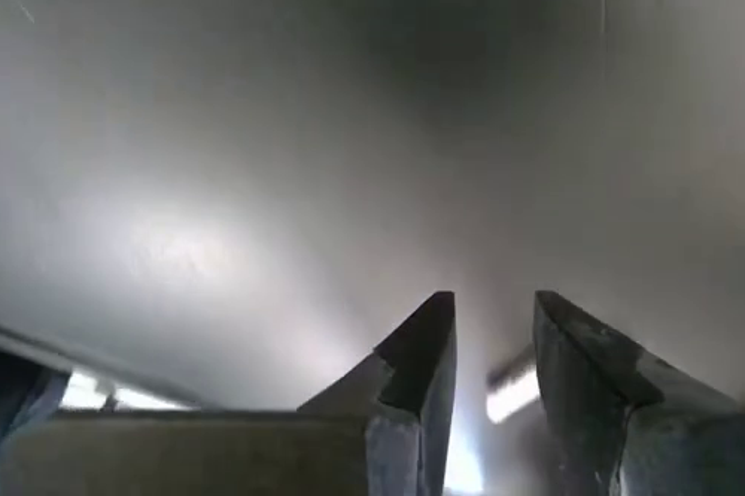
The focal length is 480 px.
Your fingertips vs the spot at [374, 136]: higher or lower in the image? Lower.
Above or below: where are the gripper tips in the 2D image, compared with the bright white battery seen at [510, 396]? Above.
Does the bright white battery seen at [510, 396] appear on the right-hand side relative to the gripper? Yes.
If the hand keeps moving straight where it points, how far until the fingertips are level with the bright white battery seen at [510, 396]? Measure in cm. 7.0 centimetres.
